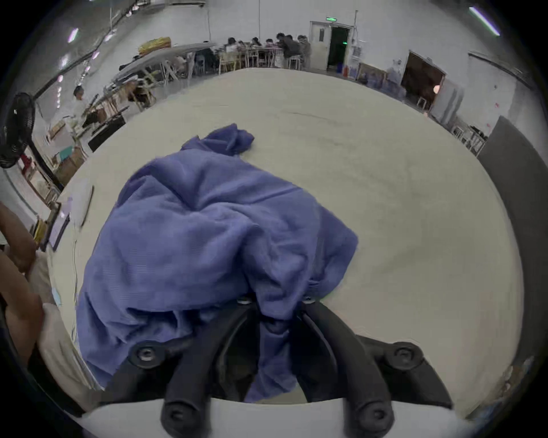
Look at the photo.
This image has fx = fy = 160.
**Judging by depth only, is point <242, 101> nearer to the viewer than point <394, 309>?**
No

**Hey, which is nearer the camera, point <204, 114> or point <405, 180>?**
point <405, 180>

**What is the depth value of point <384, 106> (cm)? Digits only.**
43.2

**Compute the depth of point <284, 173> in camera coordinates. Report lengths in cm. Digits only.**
18.7

